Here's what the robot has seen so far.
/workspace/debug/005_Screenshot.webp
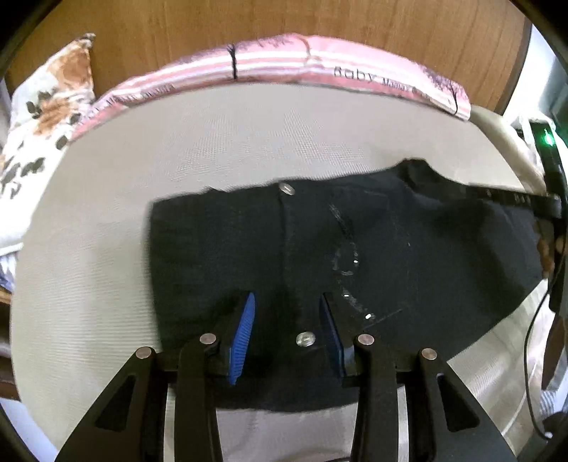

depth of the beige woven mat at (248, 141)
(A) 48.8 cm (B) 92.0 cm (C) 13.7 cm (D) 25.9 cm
(D)

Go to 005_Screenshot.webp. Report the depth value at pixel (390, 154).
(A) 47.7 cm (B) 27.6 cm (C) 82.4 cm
(B)

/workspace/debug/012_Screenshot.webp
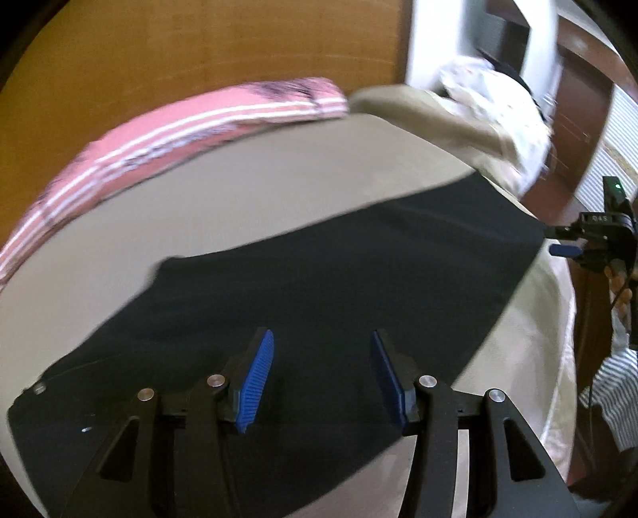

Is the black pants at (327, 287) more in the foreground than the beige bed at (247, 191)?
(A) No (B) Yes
(B)

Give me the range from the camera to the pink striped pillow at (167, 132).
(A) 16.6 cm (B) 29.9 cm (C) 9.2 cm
(B)

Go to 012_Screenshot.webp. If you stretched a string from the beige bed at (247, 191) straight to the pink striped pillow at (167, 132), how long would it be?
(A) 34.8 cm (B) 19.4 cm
(B)

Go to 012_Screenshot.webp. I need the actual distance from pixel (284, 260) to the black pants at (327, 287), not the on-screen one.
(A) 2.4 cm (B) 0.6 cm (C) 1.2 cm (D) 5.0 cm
(D)

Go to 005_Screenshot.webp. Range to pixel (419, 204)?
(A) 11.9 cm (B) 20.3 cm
(B)

